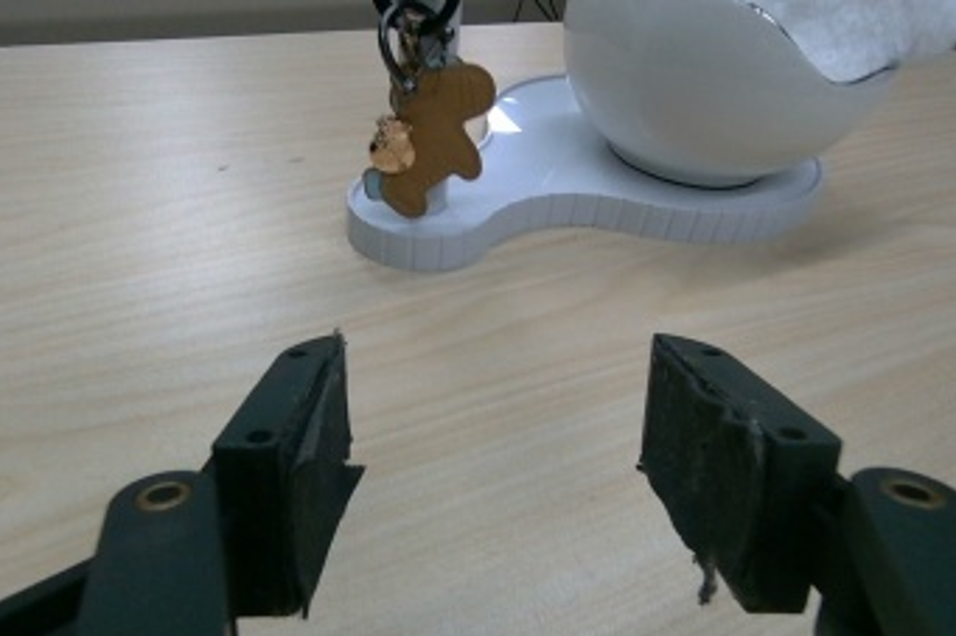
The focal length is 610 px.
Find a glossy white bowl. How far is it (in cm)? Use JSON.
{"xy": [705, 96], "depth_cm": 21.9}
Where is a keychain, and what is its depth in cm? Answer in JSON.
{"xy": [424, 152], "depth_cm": 21.2}
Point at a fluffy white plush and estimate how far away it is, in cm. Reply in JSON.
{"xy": [859, 35], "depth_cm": 22.6}
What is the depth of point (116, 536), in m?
0.060
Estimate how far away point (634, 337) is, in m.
0.205
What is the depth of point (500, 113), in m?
0.312
